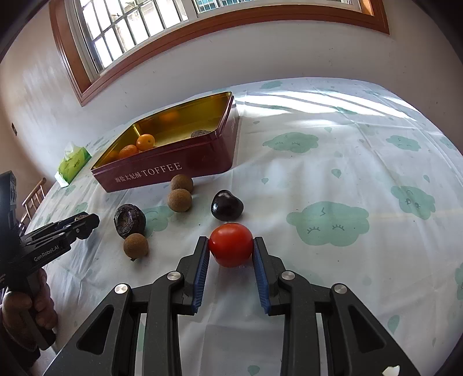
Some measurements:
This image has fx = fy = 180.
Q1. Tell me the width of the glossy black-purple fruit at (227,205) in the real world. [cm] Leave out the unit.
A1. 2.7

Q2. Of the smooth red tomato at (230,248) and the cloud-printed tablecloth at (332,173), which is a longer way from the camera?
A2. cloud-printed tablecloth

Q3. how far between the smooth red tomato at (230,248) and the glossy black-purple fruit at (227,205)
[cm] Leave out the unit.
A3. 4.5

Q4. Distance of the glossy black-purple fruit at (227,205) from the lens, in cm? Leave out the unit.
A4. 14.5

